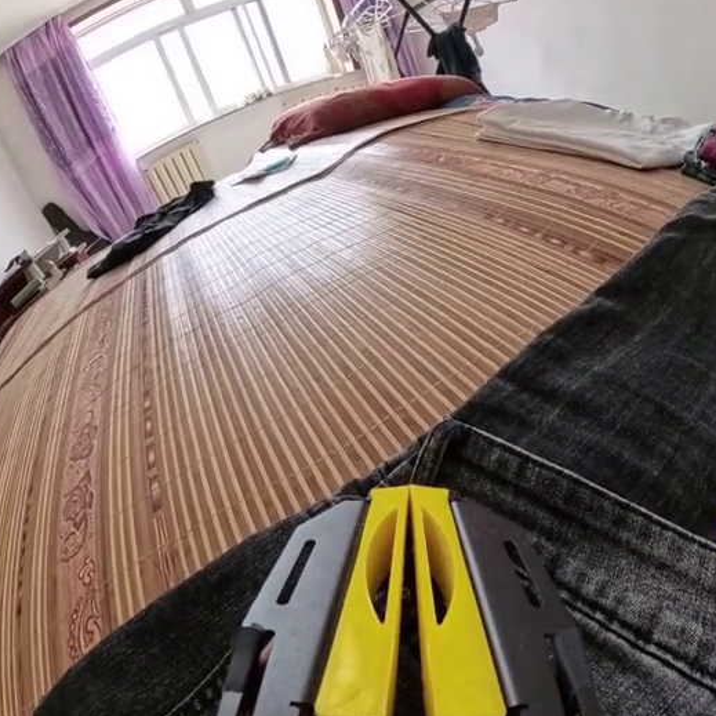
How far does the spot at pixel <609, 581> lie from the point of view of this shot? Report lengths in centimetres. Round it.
17 cm from the camera.

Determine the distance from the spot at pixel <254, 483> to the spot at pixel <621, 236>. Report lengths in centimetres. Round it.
I get 63 cm.

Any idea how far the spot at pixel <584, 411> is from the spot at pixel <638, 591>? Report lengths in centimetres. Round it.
Roughly 17 cm.

